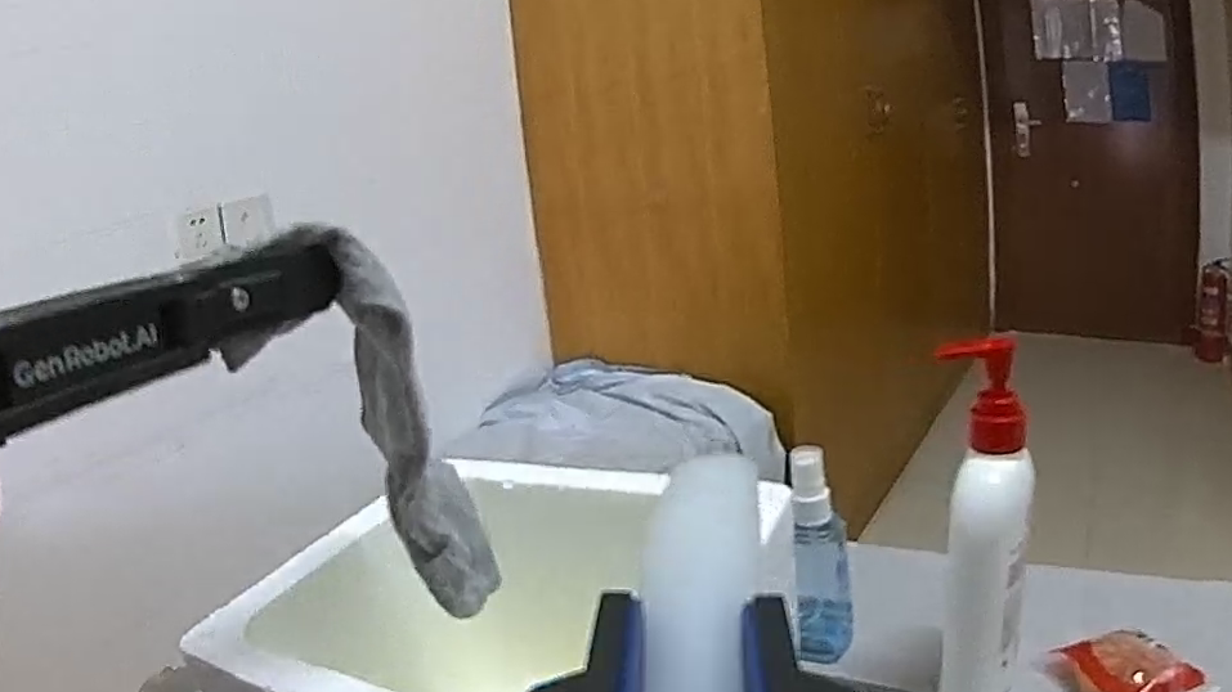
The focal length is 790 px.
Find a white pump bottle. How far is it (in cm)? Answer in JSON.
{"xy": [986, 569], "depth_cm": 35.1}
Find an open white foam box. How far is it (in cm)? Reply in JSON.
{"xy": [330, 569], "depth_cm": 28.5}
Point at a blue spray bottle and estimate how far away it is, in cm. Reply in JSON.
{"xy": [819, 569], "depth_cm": 43.9}
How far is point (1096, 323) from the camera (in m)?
3.461
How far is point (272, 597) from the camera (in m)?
0.260
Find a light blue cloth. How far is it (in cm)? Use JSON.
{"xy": [613, 401], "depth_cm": 160.0}
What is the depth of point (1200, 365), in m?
2.970
